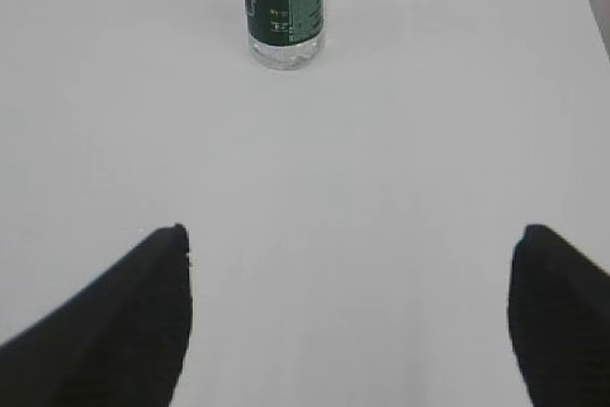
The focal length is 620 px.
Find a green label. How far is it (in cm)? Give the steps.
Pixel: (284, 17)
Edges: (246, 12), (322, 8)
Size in pixels = sqrt((322 - 246)**2 + (12 - 8)**2) = 76 px
True size ~ 5.8 cm
Depth = focal length * true size / size in pixels = 620 * 5.8 / 76 = 47.3 cm
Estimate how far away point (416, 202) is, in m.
0.425
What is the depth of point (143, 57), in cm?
50.4
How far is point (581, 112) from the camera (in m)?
0.488
